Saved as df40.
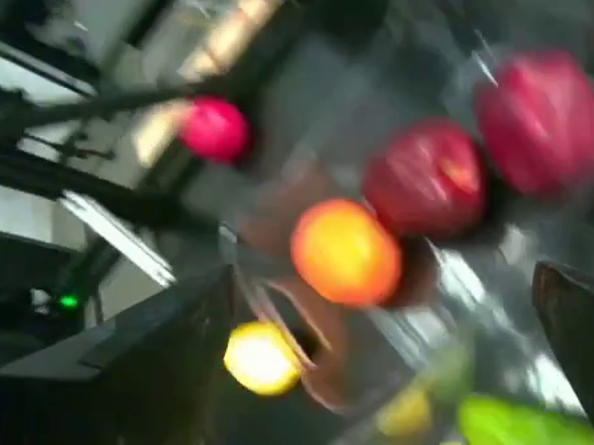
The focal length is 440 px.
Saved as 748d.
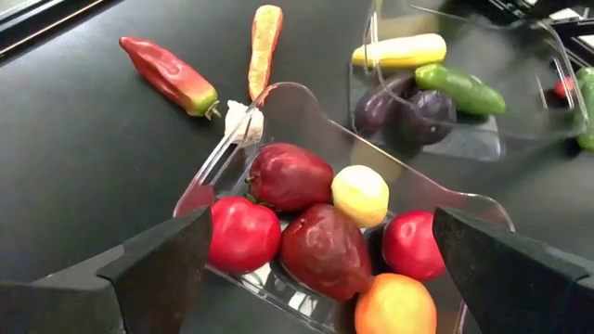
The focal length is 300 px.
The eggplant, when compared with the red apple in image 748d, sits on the right.
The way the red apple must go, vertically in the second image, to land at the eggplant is up.
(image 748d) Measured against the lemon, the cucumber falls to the right in the image.
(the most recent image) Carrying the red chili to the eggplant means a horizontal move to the right in the frame.
